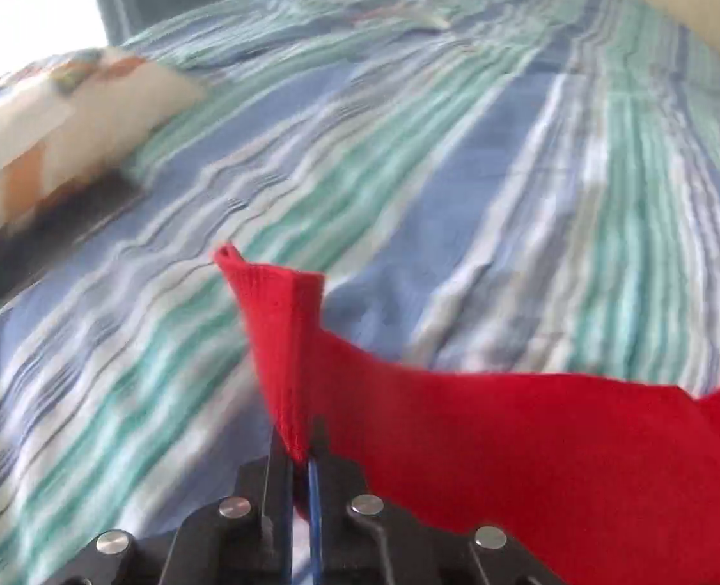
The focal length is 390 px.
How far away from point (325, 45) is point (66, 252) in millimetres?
421

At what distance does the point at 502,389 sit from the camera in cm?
17.3

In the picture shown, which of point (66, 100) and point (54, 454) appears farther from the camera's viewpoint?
point (66, 100)

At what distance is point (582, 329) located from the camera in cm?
20.3

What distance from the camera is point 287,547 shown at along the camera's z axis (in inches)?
2.61

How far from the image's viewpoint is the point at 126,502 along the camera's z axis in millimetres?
133

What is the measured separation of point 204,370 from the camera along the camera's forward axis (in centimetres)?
17.6

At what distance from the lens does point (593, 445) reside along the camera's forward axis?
0.157 metres

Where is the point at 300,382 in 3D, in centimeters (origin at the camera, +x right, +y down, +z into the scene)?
(-1.7, 2.5, 10.9)

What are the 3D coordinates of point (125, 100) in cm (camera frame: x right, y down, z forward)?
(-21.4, -19.1, 29.6)

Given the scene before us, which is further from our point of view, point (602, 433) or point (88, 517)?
point (602, 433)

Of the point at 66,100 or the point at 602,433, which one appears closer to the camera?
the point at 602,433

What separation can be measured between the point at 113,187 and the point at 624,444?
395 mm

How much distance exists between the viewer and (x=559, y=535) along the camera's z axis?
0.438 ft

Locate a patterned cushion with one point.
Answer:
(57, 121)

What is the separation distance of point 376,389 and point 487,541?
99mm

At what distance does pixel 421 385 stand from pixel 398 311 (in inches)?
1.83

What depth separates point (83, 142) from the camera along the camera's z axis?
27.0cm
